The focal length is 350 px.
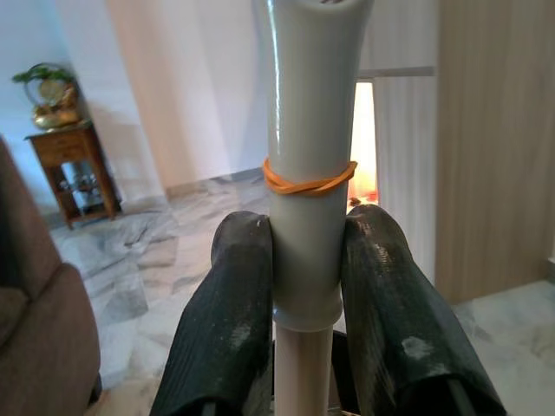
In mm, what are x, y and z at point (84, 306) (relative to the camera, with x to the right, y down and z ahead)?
(-589, 298, 1052)

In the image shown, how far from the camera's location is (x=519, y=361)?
1.031 meters

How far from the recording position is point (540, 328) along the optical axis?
1.141 metres

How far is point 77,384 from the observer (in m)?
0.955

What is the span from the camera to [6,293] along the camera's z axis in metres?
0.831

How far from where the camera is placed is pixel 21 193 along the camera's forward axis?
91.4cm

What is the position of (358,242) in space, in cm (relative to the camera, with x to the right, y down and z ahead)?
(1.8, 0.8, 8.1)

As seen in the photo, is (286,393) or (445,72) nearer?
(286,393)

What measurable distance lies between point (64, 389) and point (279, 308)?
1.062 metres

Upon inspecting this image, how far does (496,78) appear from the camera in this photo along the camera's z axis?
956 millimetres

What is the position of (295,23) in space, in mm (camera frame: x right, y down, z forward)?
(3, -35, 66)

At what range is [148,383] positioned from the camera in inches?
46.56

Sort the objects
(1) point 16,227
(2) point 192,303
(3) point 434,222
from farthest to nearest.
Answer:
(3) point 434,222 → (1) point 16,227 → (2) point 192,303

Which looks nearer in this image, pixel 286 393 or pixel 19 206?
pixel 286 393

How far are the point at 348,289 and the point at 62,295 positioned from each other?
109.7cm

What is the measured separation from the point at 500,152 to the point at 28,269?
1.355 metres

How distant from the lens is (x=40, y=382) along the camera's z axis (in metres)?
0.833

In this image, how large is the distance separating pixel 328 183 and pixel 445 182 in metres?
1.121

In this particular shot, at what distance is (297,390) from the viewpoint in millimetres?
116

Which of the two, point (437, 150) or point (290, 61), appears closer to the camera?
point (290, 61)

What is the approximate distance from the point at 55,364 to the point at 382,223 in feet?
3.475

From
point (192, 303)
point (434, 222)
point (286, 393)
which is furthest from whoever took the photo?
point (434, 222)

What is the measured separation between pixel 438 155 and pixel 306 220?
1107mm
